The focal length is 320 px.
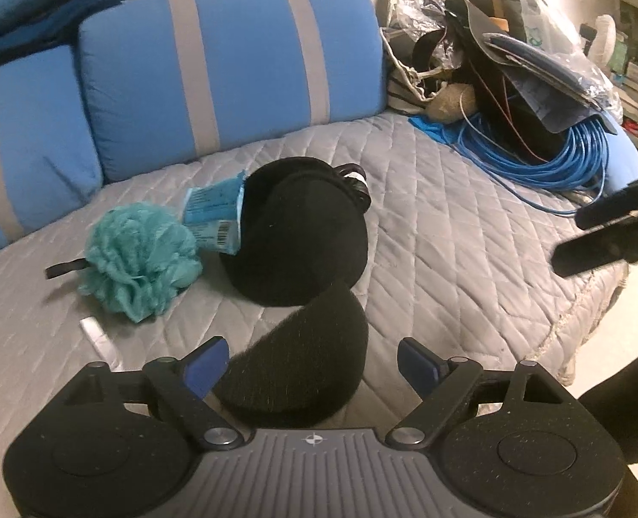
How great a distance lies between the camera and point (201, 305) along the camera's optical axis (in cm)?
28.8

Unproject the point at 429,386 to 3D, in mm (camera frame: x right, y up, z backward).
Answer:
(40, -45, -103)

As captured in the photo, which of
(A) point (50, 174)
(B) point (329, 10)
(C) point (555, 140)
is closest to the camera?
(A) point (50, 174)

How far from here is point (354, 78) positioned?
0.566m

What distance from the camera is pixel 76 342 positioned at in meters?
0.241

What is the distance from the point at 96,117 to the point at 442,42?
2.284 ft

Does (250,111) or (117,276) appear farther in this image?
(250,111)

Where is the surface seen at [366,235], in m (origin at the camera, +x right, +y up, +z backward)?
(0.047, 0.024, -0.311)

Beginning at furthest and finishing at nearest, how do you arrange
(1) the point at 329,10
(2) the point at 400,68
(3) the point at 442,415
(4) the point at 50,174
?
(2) the point at 400,68, (1) the point at 329,10, (4) the point at 50,174, (3) the point at 442,415

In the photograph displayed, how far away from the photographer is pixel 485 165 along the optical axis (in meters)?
0.495

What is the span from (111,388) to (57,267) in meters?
0.275

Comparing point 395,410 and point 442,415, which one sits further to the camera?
point 395,410

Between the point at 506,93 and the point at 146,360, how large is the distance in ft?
2.322

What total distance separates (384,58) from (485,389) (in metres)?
0.688

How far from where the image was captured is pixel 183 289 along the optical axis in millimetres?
304

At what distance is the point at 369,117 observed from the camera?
632 mm

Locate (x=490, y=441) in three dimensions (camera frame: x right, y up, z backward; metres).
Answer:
(0.037, -0.039, -0.052)

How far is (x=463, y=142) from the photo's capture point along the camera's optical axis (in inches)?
21.36

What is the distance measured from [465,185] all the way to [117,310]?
1.575ft

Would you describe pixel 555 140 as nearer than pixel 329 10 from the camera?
Yes

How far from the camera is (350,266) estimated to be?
11.43 inches

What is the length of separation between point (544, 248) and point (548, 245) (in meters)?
0.013

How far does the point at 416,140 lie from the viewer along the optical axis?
1.815ft
